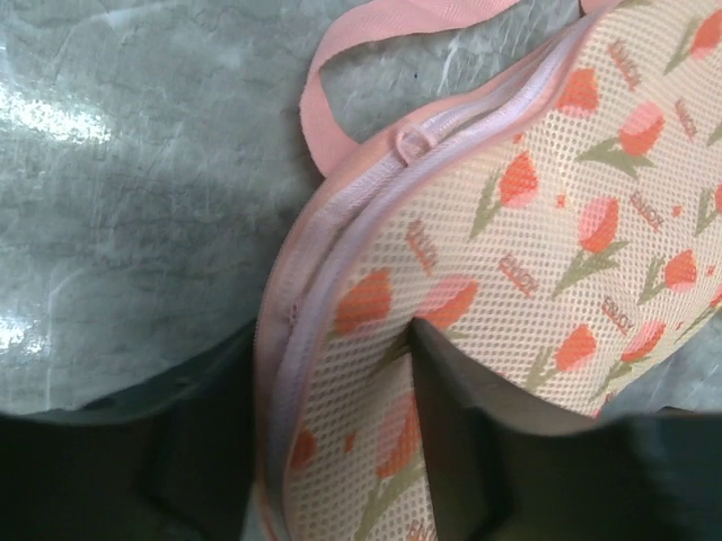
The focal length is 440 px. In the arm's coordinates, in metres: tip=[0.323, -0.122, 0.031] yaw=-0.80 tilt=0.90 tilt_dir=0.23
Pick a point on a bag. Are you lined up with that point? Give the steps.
Bag: at (535, 213)
Going straight down, the gripper lands at: (341, 325)
Gap right in the image ≈ 0.063 m
Gap up in the image ≈ 0.038 m
Image right, in the arm's axes = (cos(yaw), sin(yaw)) = (cos(-0.80), sin(-0.80)) = (0.697, -0.717)
Image up, in the arm's axes = (-sin(yaw), cos(yaw)) = (0.717, 0.697)
Move = gap right · image right + gap up · image up = 0.063 · (0.697, -0.717) + 0.038 · (0.717, 0.697) = (0.071, -0.019) m
Goal = tip + move = (0.323, -0.122) + (0.071, -0.019) = (0.394, -0.141) m
Distance to move = √(0.071² + (-0.019)²) = 0.073 m
Lined up (within 0.02 m)? 0.073 ≥ 0.02, so no
